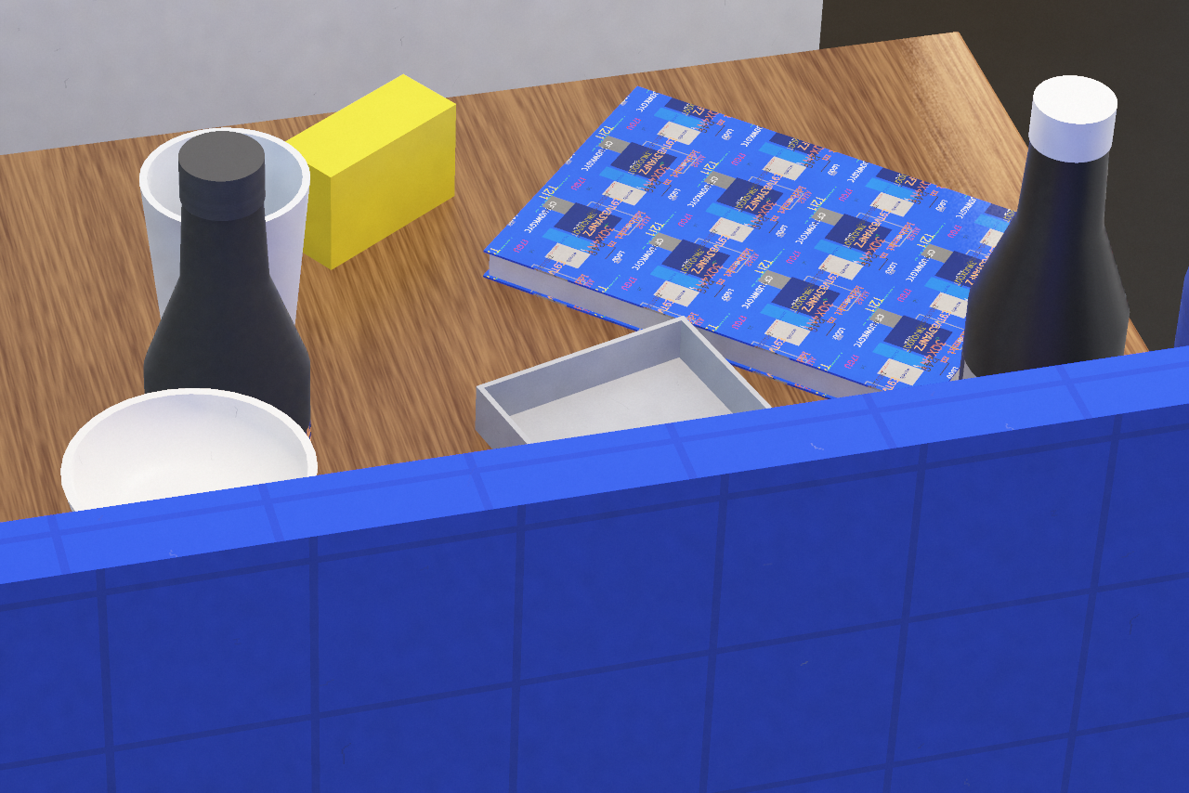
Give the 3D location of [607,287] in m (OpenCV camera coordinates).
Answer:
(0.005, -0.046, 1.773)

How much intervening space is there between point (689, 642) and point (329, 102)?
1202mm

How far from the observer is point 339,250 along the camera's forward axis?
1797 millimetres

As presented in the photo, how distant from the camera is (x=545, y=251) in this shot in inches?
70.52

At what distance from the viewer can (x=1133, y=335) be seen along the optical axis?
5.852 ft

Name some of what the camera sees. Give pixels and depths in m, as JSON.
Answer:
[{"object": "block", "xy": [376, 168], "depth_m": 1.791}]

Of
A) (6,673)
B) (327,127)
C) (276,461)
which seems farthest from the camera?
(327,127)

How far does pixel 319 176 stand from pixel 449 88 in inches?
15.67

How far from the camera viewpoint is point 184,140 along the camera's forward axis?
66.25 inches

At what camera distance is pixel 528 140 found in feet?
6.160

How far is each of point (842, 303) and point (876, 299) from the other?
0.049 ft

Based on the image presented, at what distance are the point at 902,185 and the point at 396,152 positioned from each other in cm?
22.2

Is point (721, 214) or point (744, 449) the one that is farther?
point (721, 214)

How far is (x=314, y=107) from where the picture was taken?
2.150m

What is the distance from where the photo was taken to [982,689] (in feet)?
3.321

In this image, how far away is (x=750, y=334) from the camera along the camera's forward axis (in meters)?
1.752

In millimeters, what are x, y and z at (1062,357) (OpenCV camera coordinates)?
(171, -14, 1549)

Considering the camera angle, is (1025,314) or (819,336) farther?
(819,336)
